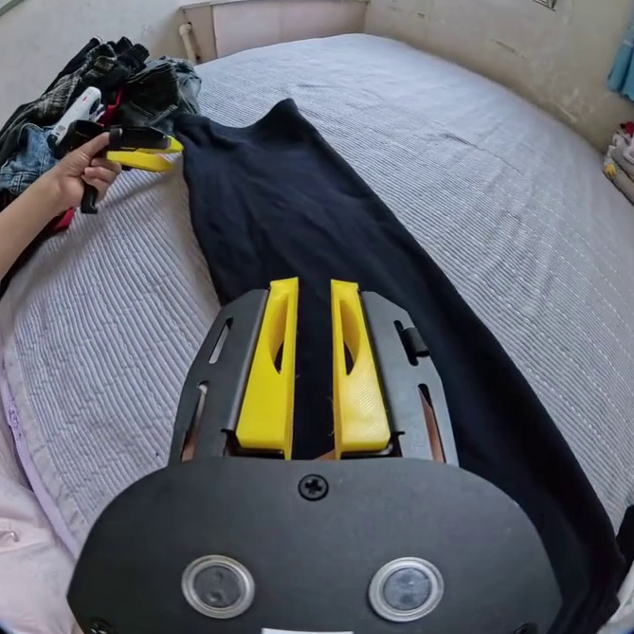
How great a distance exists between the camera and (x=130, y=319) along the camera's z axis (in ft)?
0.998

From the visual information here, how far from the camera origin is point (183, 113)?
1.529ft

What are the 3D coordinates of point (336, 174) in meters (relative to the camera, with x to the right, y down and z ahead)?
(0.034, -0.240, 0.406)

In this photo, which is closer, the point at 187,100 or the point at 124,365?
the point at 124,365

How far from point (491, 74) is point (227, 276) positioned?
1.859 meters

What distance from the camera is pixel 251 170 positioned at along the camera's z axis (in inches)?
16.26

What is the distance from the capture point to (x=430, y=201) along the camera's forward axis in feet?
1.405

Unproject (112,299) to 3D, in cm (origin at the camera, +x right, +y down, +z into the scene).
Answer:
(-29.1, -1.5, 31.1)

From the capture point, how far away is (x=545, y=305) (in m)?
0.351

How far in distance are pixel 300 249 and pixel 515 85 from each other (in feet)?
5.795

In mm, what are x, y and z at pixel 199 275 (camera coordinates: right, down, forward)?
(-160, -54, 336)

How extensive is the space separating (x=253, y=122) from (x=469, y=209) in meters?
0.530

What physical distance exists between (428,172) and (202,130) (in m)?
0.494

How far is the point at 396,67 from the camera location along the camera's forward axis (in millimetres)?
780

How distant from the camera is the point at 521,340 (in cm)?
32.6

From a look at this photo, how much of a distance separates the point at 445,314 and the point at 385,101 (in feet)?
2.299

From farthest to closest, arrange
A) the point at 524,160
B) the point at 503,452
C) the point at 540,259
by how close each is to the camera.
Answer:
the point at 524,160 → the point at 540,259 → the point at 503,452

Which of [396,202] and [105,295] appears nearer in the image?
[105,295]

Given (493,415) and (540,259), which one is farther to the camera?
(540,259)

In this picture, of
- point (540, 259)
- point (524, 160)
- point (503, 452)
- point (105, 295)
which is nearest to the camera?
point (503, 452)

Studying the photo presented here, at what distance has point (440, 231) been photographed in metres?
0.398

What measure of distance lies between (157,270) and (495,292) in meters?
0.509

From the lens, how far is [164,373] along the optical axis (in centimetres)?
28.1
